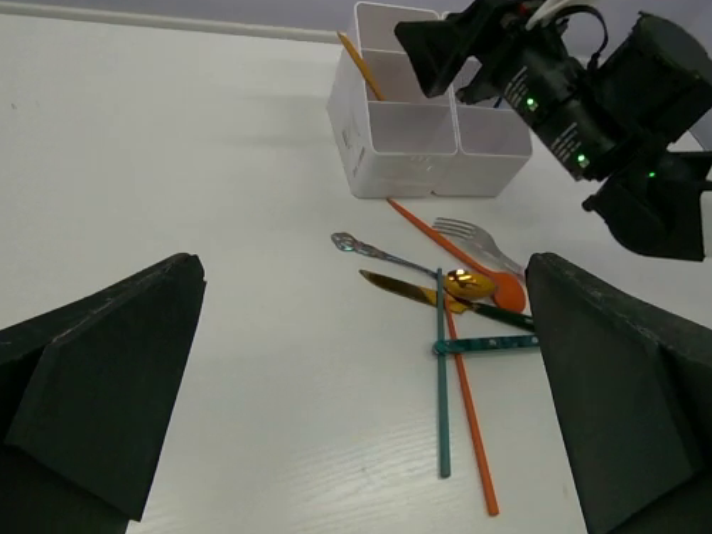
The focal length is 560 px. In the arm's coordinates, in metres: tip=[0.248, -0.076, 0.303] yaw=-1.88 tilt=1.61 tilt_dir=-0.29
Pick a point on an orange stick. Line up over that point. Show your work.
Orange stick: pixel (461, 368)
Spot straight below the gripper: (236, 511)
Offset right in the image ≈ 0.168 m
Offset up in the image ≈ 0.121 m
Image right, in the arm's axes = (cos(yaw), sin(yaw)) = (cos(-1.88), sin(-1.88)) = (-0.304, -0.953)
Image up, in the arm's axes = (-sin(yaw), cos(yaw)) = (0.953, -0.304)
Move = offset right × image right + offset up × image up = 0.168 × (-0.304, -0.953) + 0.121 × (0.953, -0.304) = (0.064, -0.197) m
Goal = tip + move = (0.248, -0.076) + (0.064, -0.197) = (0.312, -0.273) m
Distance to move = √(0.064² + (-0.197)²) = 0.207 m
Lined up before moving (within 0.02 m)? 0.207 ≥ 0.02, so no
